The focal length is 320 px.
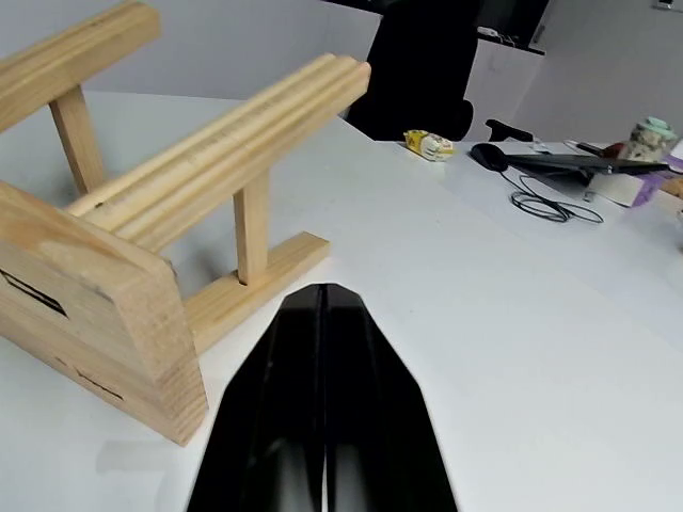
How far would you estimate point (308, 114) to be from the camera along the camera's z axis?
198mm

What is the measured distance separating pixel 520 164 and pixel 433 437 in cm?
84.2

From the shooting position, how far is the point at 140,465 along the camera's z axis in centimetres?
18.4

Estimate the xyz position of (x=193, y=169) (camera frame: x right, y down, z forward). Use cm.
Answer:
(-6.8, -5.2, 15.9)

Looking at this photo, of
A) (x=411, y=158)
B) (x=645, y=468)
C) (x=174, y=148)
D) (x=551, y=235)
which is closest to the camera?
(x=174, y=148)

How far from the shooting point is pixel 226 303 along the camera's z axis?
10.44 inches

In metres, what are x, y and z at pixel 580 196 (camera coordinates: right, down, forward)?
(0.521, -0.164, 0.682)

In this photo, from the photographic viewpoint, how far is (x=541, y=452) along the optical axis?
0.776ft

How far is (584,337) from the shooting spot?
34.3 centimetres

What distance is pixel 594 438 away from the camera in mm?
253

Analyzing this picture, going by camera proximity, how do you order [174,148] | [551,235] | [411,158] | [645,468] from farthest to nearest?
[411,158] > [551,235] > [645,468] > [174,148]

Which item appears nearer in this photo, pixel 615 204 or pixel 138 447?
pixel 138 447

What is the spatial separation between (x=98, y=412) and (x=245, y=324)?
110 mm

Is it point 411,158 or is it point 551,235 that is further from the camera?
point 411,158

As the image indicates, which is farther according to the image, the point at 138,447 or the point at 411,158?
the point at 411,158

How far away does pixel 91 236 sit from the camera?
11.6 centimetres

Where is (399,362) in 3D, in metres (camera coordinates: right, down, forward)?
(0.014, 0.018, 0.068)

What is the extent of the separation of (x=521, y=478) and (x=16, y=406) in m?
0.327

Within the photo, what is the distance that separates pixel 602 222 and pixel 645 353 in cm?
35.4

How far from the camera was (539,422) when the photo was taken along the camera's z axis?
25.5cm

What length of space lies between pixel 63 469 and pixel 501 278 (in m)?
0.429

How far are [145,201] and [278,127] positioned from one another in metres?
0.083

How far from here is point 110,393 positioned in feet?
0.617
